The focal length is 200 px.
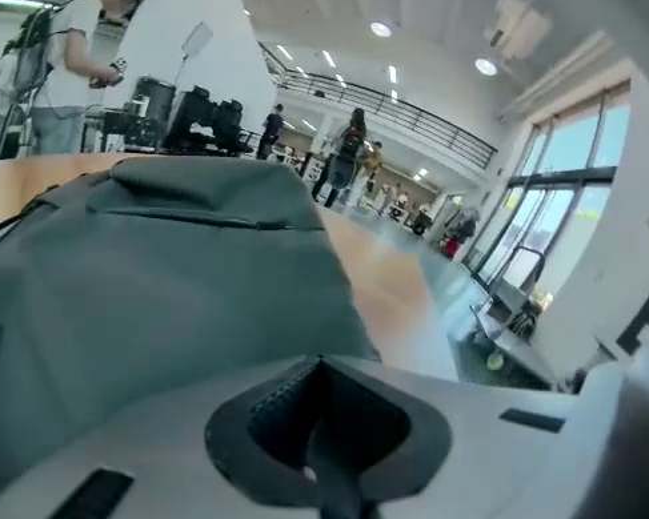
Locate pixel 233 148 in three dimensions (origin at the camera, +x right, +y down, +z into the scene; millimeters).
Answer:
(-1550, -1921, 2992)

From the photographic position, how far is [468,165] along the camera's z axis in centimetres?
475.2

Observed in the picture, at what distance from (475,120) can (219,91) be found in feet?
21.58

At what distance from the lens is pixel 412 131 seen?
4.93 metres

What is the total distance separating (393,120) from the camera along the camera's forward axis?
501.9cm

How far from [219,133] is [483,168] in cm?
668.4

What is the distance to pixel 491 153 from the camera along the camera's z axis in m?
4.47

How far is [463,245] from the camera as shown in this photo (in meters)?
4.53

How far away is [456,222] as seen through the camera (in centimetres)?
470.9

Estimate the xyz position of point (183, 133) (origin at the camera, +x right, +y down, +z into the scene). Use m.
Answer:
(-2.233, -2.007, 2.447)

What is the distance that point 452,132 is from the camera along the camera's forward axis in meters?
4.69

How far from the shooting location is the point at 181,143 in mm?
2562

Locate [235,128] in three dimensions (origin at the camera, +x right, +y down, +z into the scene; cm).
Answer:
(-152.6, -227.0, 289.6)

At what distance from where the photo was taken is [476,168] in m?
4.69
